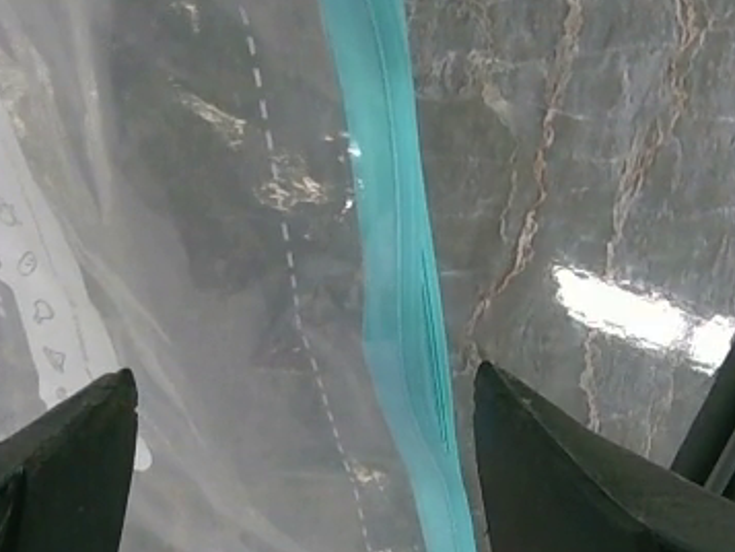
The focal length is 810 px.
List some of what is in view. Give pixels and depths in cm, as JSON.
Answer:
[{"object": "zip-top bag", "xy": [15, 202], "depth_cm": 24.4}, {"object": "zipper", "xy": [394, 264], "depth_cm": 23.3}, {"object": "white label", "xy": [23, 274], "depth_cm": 25.0}]

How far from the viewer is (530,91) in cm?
21.9

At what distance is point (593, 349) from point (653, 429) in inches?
1.18

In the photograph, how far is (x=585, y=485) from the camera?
0.095 metres

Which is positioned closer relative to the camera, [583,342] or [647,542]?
[647,542]

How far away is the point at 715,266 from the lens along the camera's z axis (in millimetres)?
225

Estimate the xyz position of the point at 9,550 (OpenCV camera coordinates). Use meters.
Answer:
(-0.038, 0.030, 0.083)

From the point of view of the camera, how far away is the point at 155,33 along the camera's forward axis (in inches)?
8.94

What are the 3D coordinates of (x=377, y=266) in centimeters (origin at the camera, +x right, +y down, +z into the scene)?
(0.3, -0.3, 23.6)

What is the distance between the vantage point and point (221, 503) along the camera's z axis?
0.261m

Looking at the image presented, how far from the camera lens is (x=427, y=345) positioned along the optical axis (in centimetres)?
23.4

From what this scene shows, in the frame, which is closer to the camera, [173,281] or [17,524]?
[17,524]

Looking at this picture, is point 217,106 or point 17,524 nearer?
point 17,524

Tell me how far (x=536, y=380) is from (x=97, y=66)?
6.19 inches

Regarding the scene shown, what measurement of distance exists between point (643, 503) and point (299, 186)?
16.0cm

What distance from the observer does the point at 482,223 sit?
22.9 cm

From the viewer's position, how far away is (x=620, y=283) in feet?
0.751
